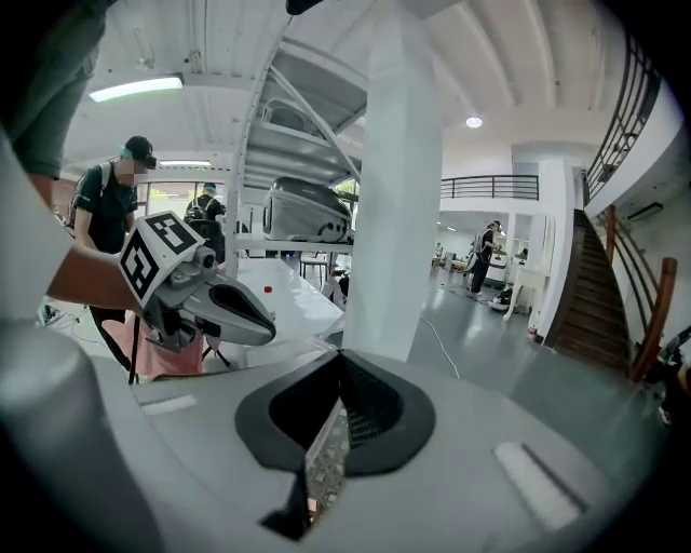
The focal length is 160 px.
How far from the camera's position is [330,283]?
1.455 metres

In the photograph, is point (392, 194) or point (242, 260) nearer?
point (392, 194)

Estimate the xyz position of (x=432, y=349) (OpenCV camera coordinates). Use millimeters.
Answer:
(739, 662, 1203)

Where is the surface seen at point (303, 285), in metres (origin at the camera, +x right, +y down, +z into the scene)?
(-0.362, 0.131, 1.422)

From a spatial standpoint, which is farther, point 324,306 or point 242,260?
point 242,260

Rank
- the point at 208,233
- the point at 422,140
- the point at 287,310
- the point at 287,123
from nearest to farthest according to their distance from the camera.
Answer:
the point at 422,140 < the point at 287,123 < the point at 287,310 < the point at 208,233

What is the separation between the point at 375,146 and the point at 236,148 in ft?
1.579

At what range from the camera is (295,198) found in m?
0.585

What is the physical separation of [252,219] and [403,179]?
5168 mm

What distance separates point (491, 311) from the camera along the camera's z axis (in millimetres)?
2059

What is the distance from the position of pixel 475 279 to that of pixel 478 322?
5.627ft

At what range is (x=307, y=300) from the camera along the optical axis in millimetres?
1116

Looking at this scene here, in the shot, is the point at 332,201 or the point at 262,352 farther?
the point at 332,201

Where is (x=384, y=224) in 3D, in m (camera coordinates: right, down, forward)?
(0.131, -0.153, 0.514)

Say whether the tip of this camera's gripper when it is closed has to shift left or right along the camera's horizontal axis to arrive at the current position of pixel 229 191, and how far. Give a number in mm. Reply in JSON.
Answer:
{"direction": "left", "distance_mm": 347}

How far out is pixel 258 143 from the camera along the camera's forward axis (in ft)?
1.843

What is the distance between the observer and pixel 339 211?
72.4 centimetres

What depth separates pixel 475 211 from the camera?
480.8cm

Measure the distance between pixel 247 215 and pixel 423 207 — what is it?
5245 millimetres

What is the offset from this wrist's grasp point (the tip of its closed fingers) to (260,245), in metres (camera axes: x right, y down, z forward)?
(-0.287, -0.142, 0.426)

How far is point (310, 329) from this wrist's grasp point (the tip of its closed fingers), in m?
0.741

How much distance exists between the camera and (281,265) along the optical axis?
2.068 metres

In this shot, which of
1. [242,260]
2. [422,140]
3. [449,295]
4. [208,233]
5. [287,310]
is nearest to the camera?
[422,140]

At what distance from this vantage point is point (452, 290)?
3166 millimetres

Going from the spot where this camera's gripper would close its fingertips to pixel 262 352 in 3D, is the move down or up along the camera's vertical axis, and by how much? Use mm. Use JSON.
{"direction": "down", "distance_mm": 283}

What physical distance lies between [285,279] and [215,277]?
4.619ft

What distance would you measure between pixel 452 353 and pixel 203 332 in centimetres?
158.7
